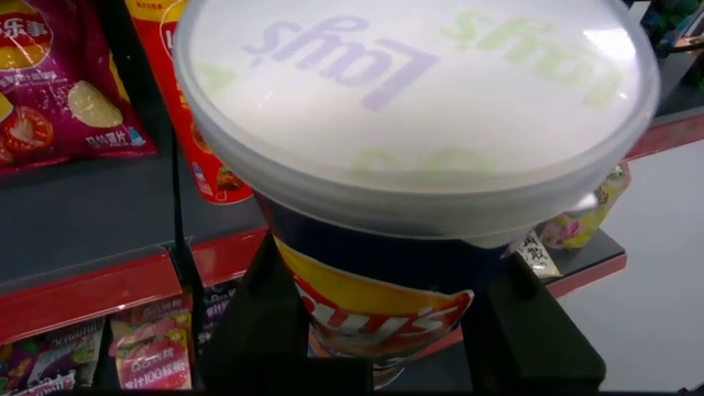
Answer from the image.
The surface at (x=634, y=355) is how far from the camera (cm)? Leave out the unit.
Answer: 114
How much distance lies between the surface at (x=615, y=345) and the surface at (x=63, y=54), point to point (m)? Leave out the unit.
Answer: 1.54
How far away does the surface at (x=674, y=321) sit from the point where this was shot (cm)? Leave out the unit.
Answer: 123
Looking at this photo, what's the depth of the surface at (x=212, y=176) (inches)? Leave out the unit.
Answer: 13
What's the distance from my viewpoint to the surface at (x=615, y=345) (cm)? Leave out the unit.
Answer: 116
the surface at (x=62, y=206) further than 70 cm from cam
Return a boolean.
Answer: false
